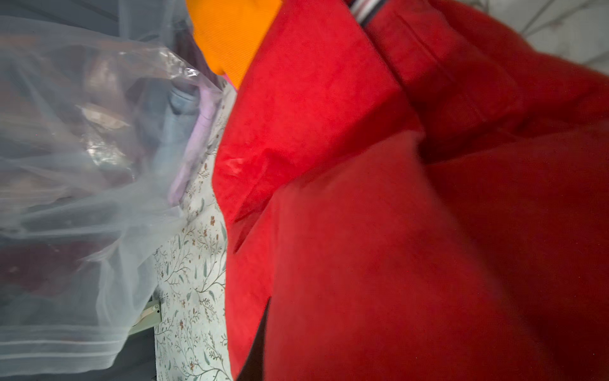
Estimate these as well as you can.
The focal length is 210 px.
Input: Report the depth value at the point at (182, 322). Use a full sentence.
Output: The range from the camera to the point at (182, 322) is 0.447 metres.
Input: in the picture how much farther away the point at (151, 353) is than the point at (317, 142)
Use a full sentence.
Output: The depth gap between the point at (317, 142) and the farther point at (151, 353) is 0.477 metres.
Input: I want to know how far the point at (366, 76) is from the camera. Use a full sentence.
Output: From the lens, the point at (366, 76) is about 0.107 metres away.
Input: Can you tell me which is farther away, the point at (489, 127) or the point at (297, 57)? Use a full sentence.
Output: Of the point at (489, 127) and the point at (297, 57), the more remote from the camera is the point at (297, 57).
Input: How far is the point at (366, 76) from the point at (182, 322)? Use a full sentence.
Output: Between the point at (366, 76) and the point at (182, 322), the distance is 0.537 metres.
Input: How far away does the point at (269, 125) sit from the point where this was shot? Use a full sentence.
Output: In this image, the depth of the point at (269, 125) is roughly 0.156 metres.
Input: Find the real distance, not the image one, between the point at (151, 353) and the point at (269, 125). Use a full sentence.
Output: distance from the point at (151, 353) to the point at (269, 125) is roughly 0.776 metres
